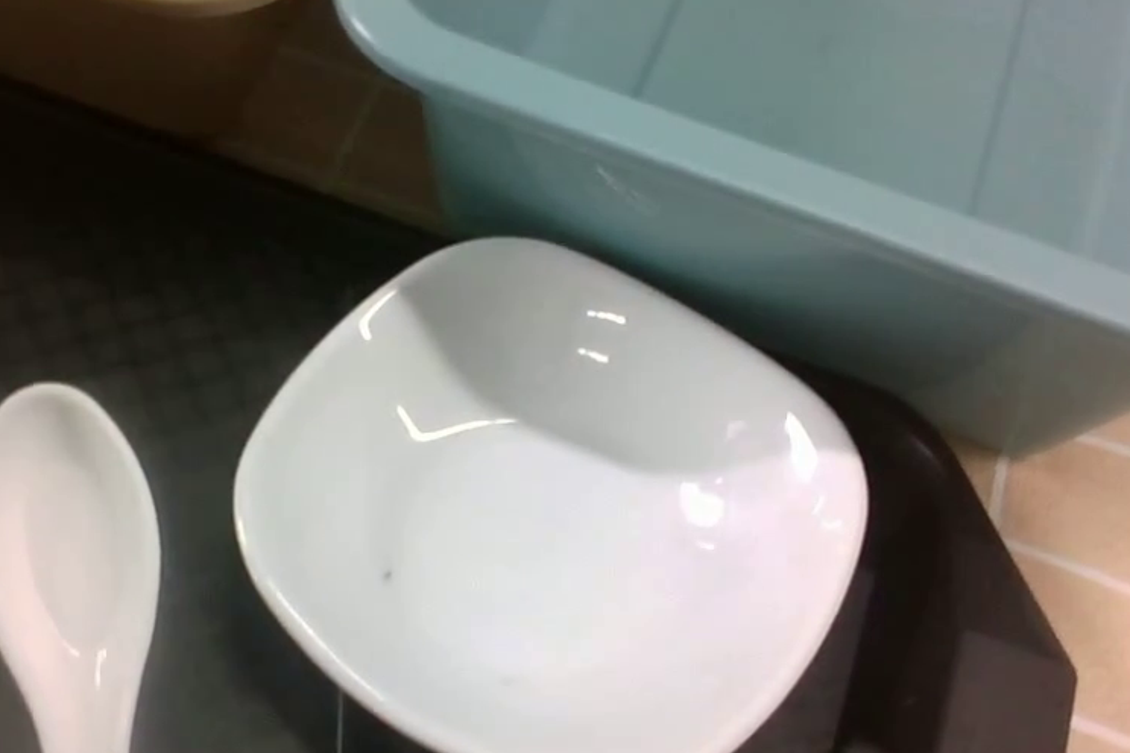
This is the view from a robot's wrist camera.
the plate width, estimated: 131 mm
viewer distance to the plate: 340 mm
